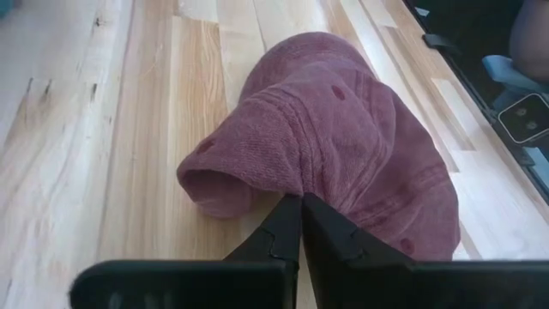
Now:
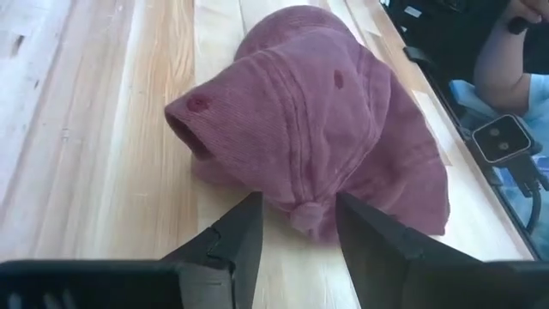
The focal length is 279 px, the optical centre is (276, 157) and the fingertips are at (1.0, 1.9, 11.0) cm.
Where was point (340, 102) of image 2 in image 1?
[349, 112]
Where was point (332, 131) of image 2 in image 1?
[341, 139]
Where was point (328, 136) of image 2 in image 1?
[337, 145]
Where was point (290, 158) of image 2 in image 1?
[302, 166]
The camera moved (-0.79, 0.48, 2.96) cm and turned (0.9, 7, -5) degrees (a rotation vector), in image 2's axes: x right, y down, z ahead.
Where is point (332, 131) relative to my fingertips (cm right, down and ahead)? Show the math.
In image 1: (341, 139)
Lens distortion: small
With the camera's turn undone = (341, 139) rotated by (-0.9, -7, 5) degrees = (307, 148)
Parallax in x = 307 − 332 = -25 px
Pixels from centre = 307 − 276 = 31 px
Depth = (focal length × move right − pixels from centre × move ahead) / parallax = (279 × (-0.79) − 31 × 2.96) / (-25) = (-220.41 − 91.76) / (-25) = -312.17 / (-25) = 12.5 cm
Right of the camera = (x − centre x) × depth / focal length = (332 − 276) × 12.5 / 279 = 2.5 cm
Down from the camera = (y − centre y) × depth / focal length = (131 − 157) × 12.5 / 279 = -1.2 cm
From the fingertips = (right, down, depth) − fingertips = (2.5, -1.2, 12.5) − (1.0, 1.9, 11.0) = (1.5, -3.1, 1.5) cm
If I closed now, would that point be between the fingertips? no
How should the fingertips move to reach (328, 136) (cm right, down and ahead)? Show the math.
In image 1: (337, 145)
Lens distortion: small
With the camera's turn undone = (337, 145) rotated by (-0.9, -7, 5) degrees = (303, 153)
Parallax in x = 303 − 328 = -25 px
Pixels from centre = 303 − 276 = 27 px
Depth = (focal length × move right − pixels from centre × move ahead) / parallax = (279 × (-0.79) − 27 × 2.96) / (-25) = (-220.41 − 79.92) / (-25) = -300.33 / (-25) = 12.0 cm
Right of the camera = (x − centre x) × depth / focal length = (328 − 276) × 12.0 / 279 = 2.2 cm
Down from the camera = (y − centre y) × depth / focal length = (136 − 157) × 12.0 / 279 = -0.9 cm
From the fingertips = (right, down, depth) − fingertips = (2.2, -0.9, 12.0) − (1.0, 1.9, 11.0) = (1.2, -2.8, 1.0) cm
If I closed now, would that point be between the fingertips? no
